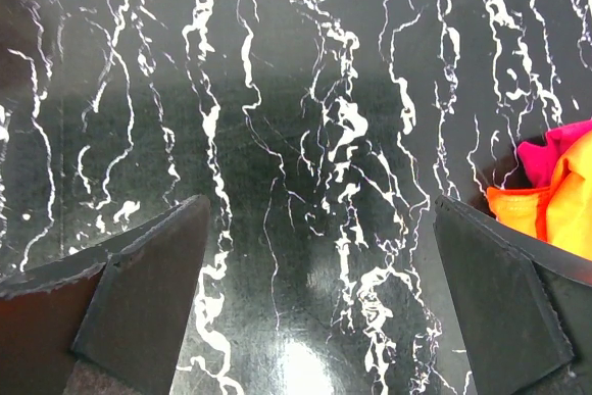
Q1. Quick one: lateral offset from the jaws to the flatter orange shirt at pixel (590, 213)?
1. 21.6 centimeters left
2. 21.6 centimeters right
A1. 2. 21.6 centimeters right

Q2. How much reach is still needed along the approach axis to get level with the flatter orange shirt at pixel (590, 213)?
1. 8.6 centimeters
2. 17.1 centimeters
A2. 1. 8.6 centimeters

